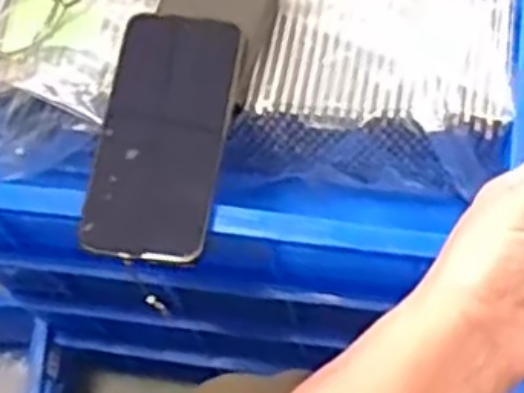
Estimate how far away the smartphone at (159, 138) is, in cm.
55.4
